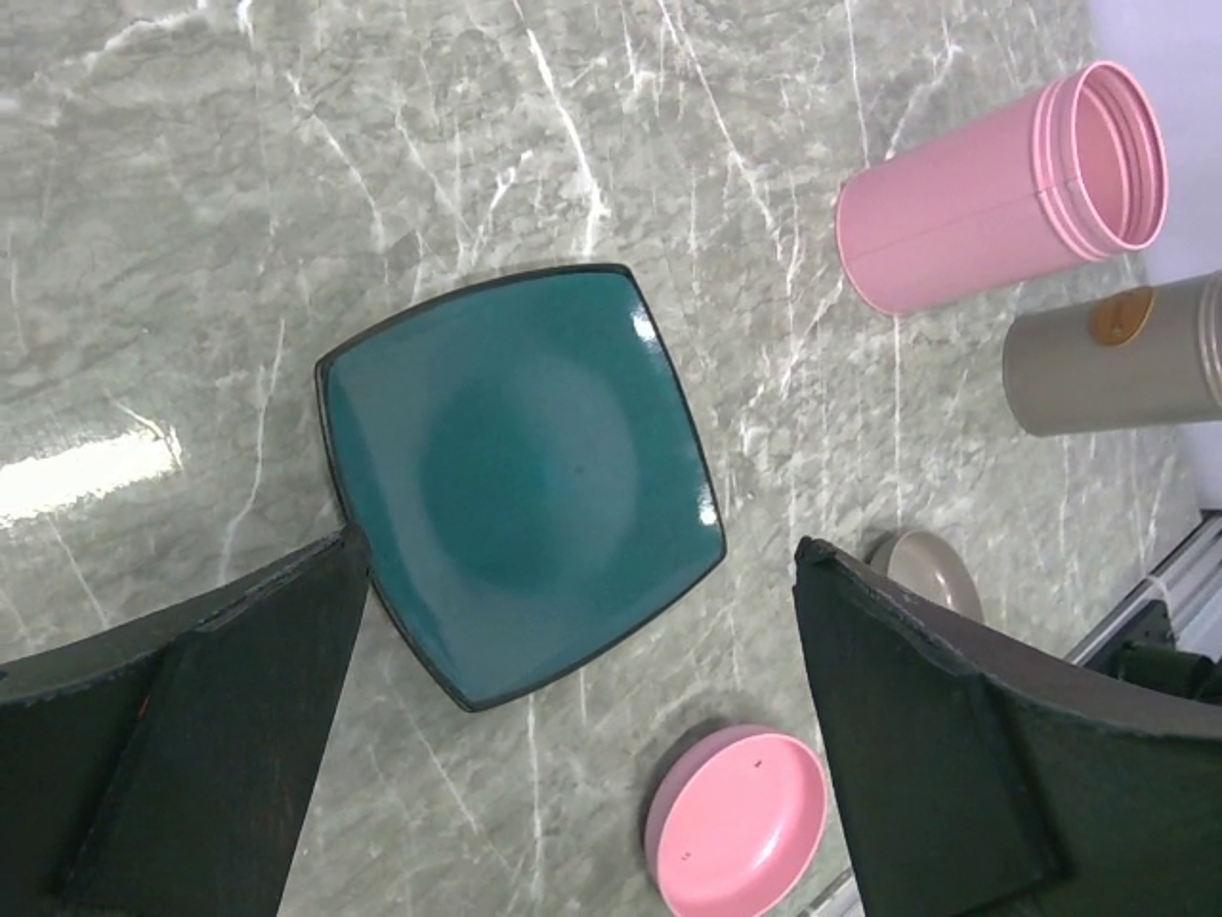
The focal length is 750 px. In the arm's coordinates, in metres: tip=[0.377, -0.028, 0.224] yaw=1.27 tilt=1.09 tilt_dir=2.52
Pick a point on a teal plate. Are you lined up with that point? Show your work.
Teal plate: at (520, 469)
Going straight down, the gripper lands at: (350, 548)
Error right in the image ≈ 0.074 m
Error up in the image ≈ 0.039 m
Image right, in the arm's axes = (cos(yaw), sin(yaw)) = (cos(1.27), sin(1.27)) = (0.296, 0.955)
Image up, in the arm's axes = (-sin(yaw), cos(yaw)) = (-0.955, 0.296)
Move = error right × image right + error up × image up = 0.074 × (0.296, 0.955) + 0.039 × (-0.955, 0.296) = (-0.015, 0.082) m
New position = tip + move = (0.377, -0.028) + (-0.015, 0.082) = (0.362, 0.054) m
Distance to move = √((-0.015)² + 0.082²) = 0.083 m
Lined up (within 0.02 m)? 0.083 ≥ 0.02, so no
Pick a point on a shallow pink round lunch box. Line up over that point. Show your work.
Shallow pink round lunch box: at (736, 822)
Going straight down, the gripper lands at: (350, 548)
Error right in the image ≈ 0.220 m
Error up in the image ≈ -0.154 m
Image right, in the arm's axes = (cos(yaw), sin(yaw)) = (cos(1.27), sin(1.27)) = (0.296, 0.955)
Image up, in the arm's axes = (-sin(yaw), cos(yaw)) = (-0.955, 0.296)
Move = error right × image right + error up × image up = 0.220 × (0.296, 0.955) + (-0.154) × (-0.955, 0.296) = (0.212, 0.165) m
New position = tip + move = (0.377, -0.028) + (0.212, 0.165) = (0.589, 0.137) m
Distance to move = √(0.212² + 0.165²) = 0.269 m
Lined up already (within 0.02 m)? 0.269 ≥ 0.02, so no
